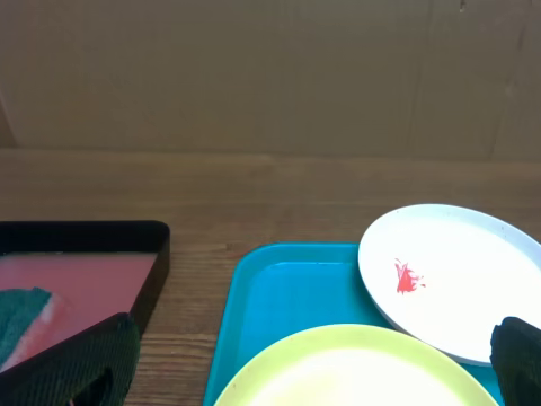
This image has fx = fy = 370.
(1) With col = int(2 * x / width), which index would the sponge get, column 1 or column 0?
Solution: Column 0.
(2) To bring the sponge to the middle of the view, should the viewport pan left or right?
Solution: Left.
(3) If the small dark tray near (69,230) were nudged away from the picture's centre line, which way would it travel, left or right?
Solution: Left.
